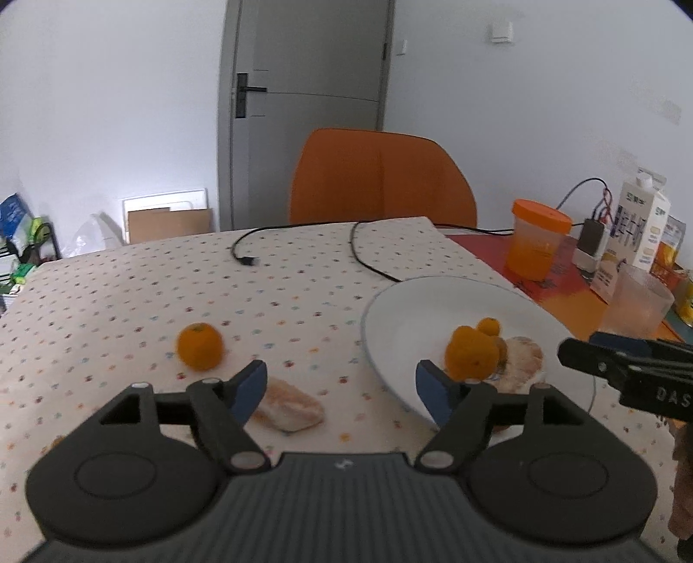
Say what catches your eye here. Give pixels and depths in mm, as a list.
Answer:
- orange chair [381, 177]: 748 mm
- pale pomelo segment [287, 407]: 194 mm

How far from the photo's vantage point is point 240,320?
11.57 inches

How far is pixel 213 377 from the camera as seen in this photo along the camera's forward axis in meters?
0.231

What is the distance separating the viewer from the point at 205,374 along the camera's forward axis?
0.232 meters

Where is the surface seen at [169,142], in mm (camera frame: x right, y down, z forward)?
(-859, -723, 1298)

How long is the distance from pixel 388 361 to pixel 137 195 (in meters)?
1.651

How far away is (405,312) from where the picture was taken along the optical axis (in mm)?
288

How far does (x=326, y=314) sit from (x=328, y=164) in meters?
0.459

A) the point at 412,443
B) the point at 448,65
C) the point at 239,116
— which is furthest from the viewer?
the point at 239,116

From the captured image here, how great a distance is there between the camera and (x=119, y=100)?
1075 mm

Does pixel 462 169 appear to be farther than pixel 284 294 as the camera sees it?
Yes

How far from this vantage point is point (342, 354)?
10.47 inches

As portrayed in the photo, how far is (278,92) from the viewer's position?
4.459 feet

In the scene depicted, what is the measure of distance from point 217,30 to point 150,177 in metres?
0.815

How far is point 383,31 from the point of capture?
1338 mm

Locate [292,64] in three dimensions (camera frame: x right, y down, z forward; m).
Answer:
(-0.256, -1.114, 1.303)

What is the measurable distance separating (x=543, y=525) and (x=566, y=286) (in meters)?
0.525

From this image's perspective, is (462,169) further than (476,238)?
Yes
